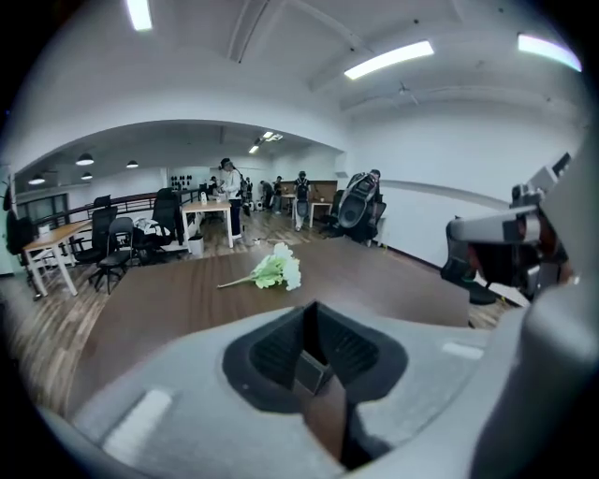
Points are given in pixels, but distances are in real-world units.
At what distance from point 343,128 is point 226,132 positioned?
4.03m

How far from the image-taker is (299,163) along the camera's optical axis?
15.832 feet

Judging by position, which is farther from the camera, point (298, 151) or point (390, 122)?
point (298, 151)

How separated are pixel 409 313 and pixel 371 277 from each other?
21.3 centimetres

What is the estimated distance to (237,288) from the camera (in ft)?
1.44

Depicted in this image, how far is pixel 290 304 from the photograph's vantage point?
1.305ft

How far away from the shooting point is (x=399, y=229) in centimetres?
279.8

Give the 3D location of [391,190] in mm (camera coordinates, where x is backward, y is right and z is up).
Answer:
(-2784, 1942, 1052)

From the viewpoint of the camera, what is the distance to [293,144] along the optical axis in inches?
192.74

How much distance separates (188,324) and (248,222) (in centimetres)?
403.4

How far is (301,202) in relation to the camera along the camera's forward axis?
346.2 centimetres

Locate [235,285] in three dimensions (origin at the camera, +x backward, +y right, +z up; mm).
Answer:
(-449, -239, -168)

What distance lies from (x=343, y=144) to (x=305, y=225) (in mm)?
2442

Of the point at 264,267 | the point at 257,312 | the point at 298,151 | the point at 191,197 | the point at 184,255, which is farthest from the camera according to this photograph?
the point at 298,151

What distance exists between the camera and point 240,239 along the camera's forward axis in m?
2.74

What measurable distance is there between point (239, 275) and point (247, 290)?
0.10 metres

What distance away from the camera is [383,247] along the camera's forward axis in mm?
3191

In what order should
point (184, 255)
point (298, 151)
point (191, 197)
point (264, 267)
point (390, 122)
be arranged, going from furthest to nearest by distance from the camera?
point (298, 151) > point (191, 197) > point (390, 122) > point (184, 255) > point (264, 267)

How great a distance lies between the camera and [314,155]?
4292 mm

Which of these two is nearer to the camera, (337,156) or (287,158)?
(337,156)

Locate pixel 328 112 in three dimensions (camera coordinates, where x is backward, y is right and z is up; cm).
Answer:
(-264.4, 54.8, 291.2)

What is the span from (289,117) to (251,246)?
8.647ft

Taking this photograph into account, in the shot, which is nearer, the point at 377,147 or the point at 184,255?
the point at 184,255
